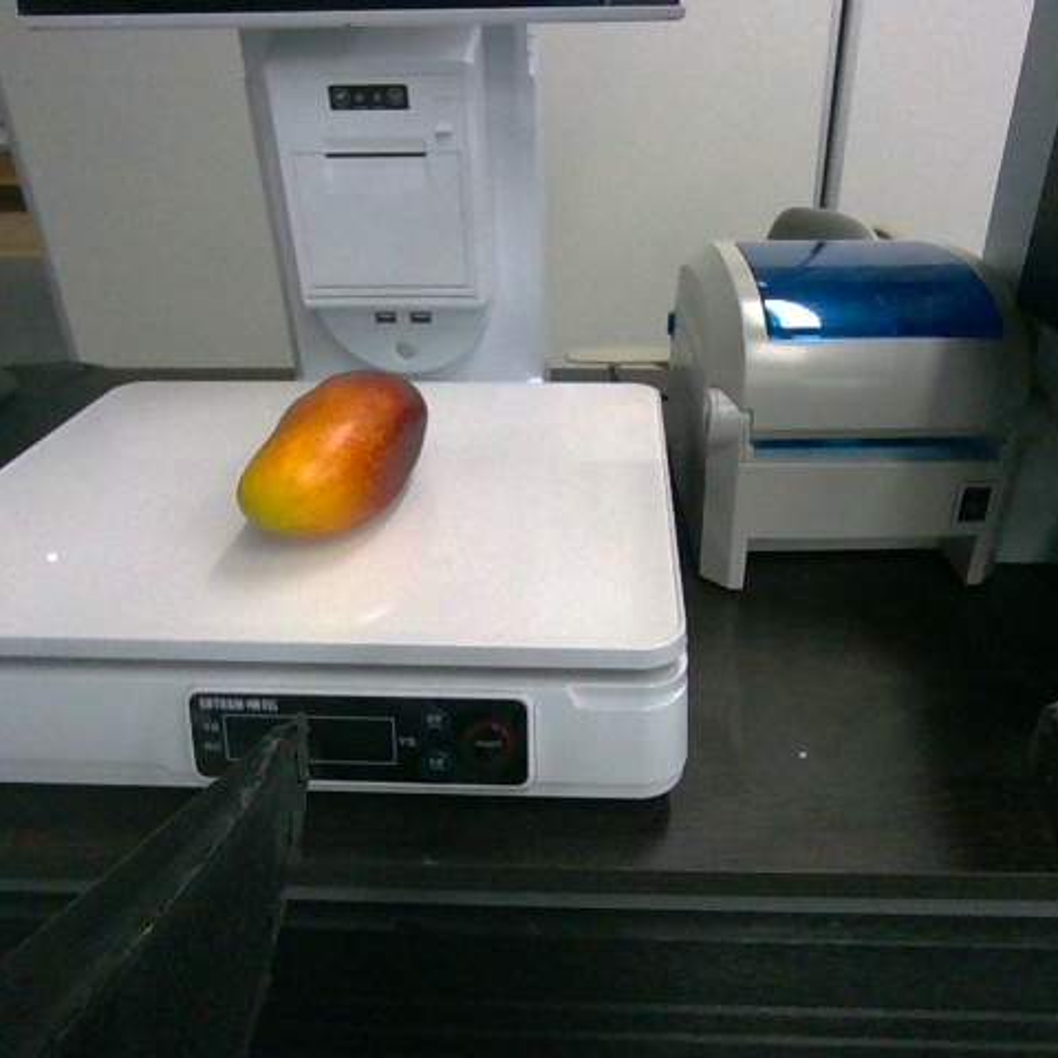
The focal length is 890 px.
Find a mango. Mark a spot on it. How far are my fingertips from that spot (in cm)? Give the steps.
Where the fingertips would meet: at (654, 749), depth ≈ 10.1 cm
Mango: at (336, 457), depth ≈ 37.7 cm
Ahead = object depth - fingertip depth = 37.7 - 10.1 = 27.6 cm
Right of the fingertips ≈ -11.1 cm
Down from the fingertips ≈ -6.2 cm
Straight-line distance = √(ahead² + right² + down²) = √(27.6² + (-11.1)² + (-6.2)²) = 30.4 cm
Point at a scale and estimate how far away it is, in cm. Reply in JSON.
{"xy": [521, 541], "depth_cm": 40.1}
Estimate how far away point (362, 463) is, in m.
0.38
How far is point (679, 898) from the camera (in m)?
0.36
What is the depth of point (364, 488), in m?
0.39
